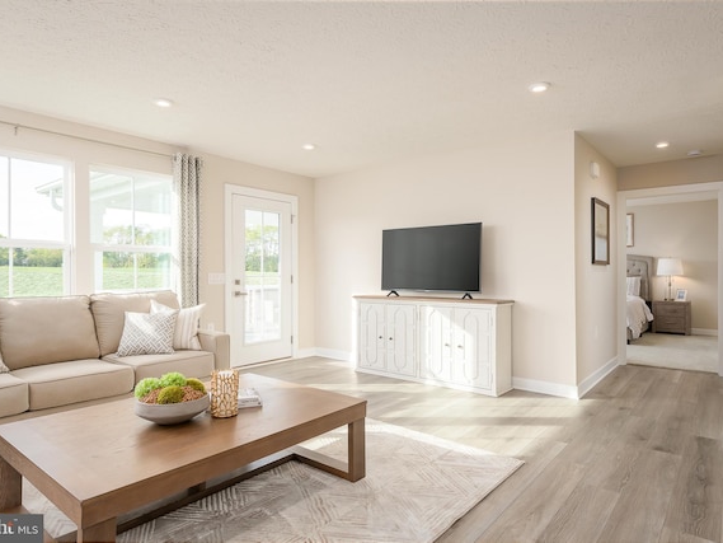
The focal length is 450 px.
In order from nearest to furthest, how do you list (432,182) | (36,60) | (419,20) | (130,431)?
(130,431) < (419,20) < (36,60) < (432,182)

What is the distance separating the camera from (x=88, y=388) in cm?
297

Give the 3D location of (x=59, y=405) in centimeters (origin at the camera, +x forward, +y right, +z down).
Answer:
(285, -192, 85)

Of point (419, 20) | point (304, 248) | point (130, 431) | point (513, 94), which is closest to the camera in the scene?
point (130, 431)

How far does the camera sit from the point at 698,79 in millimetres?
3006

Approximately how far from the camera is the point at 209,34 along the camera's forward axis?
8.12 feet

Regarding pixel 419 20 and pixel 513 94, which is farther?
pixel 513 94

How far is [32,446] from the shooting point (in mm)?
1793

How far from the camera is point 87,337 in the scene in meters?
3.50

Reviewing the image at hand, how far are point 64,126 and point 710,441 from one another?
18.0ft

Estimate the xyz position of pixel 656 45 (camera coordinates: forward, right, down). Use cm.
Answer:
(255, 168, -129)

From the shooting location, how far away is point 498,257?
4.53m

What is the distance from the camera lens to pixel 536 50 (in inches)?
103

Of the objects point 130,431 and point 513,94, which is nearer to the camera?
point 130,431

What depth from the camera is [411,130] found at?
4144 millimetres

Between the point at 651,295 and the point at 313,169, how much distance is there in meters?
6.74

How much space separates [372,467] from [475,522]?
2.30ft

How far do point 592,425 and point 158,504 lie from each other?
2930 mm

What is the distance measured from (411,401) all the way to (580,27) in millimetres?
2984

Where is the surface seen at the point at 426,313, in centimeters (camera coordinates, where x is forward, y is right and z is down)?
(462, 67, 43)

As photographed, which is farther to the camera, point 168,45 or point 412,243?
point 412,243

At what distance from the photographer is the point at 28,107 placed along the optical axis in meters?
3.57

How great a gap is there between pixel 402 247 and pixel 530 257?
1434 millimetres
